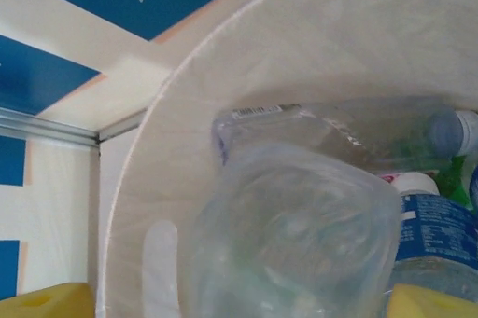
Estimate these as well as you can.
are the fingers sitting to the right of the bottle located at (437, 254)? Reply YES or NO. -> NO
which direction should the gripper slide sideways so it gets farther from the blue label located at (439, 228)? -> left
